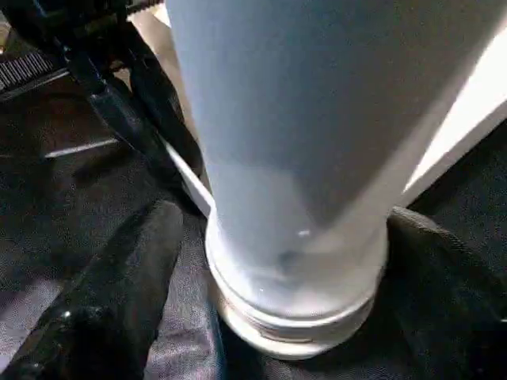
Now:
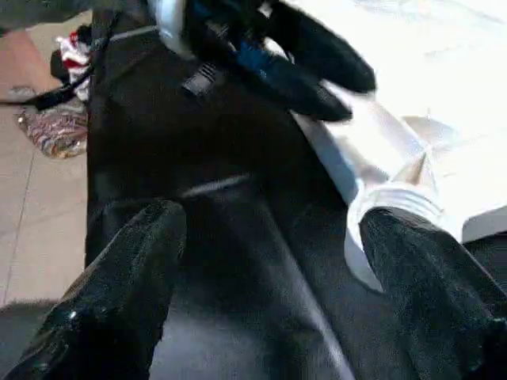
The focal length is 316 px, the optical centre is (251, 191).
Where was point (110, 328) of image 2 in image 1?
on the gripper
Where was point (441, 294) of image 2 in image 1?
on the gripper
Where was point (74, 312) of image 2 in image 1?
on the gripper
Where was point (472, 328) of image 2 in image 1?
on the gripper
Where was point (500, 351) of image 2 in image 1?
on the gripper
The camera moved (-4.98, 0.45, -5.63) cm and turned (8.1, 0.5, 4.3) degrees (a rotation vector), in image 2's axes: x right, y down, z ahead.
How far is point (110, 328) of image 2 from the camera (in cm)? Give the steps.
Same point in image 1: it moves with the camera, so can't triangulate
Estimated depth ≈ 6.0 cm
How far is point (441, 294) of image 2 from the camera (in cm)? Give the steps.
Same point in image 1: it moves with the camera, so can't triangulate
Estimated depth ≈ 6.5 cm
